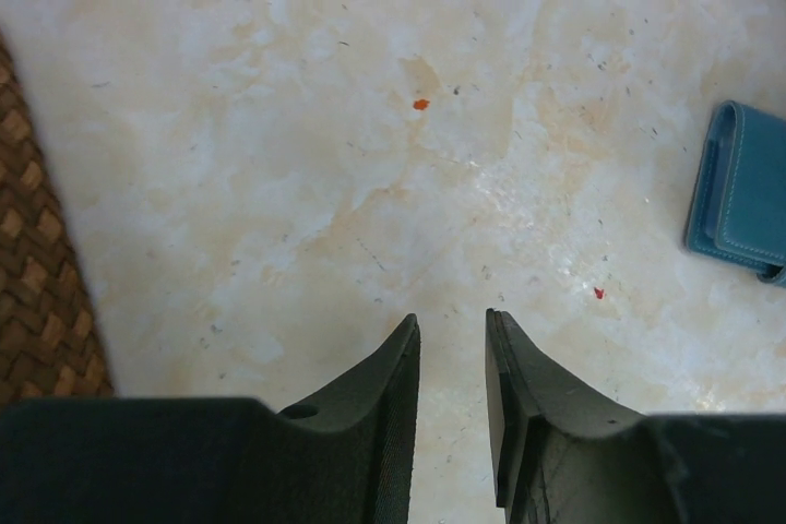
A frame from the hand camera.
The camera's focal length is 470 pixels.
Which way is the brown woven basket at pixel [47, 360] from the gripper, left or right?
left
